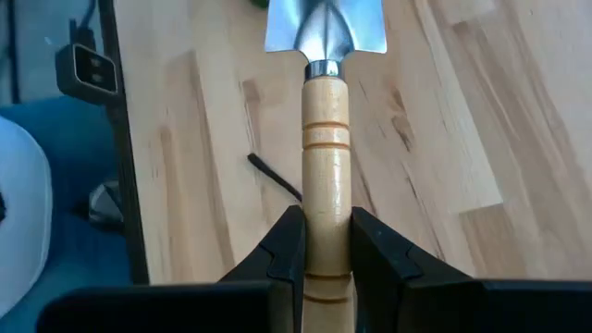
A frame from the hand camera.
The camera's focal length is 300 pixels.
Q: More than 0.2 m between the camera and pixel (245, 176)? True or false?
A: true
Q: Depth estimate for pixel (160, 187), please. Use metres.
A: The depth is 0.305 m.
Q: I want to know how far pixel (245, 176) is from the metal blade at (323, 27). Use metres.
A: 0.187 m
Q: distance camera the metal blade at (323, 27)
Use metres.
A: Estimated at 0.112 m.
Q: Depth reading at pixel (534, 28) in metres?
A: 0.227 m.
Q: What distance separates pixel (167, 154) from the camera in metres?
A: That's 0.307 m.
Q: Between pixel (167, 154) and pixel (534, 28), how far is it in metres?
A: Around 0.341 m, point to point.
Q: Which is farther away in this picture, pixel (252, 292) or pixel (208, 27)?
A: Pixel (208, 27).
